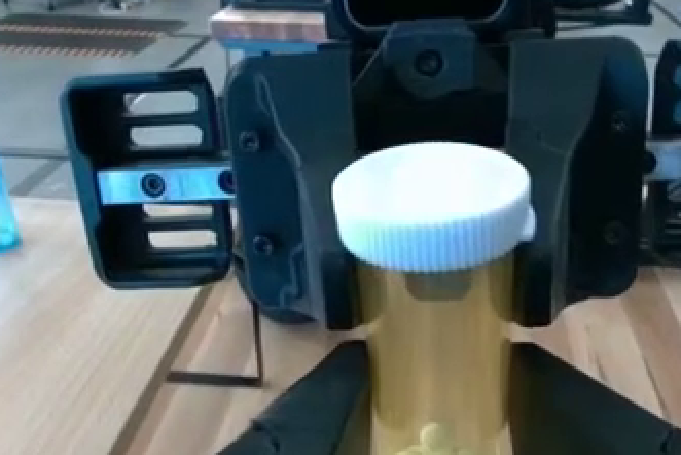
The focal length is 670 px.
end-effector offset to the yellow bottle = 0.1 inches to the left; 0.5 inches up; 0.6 inches back
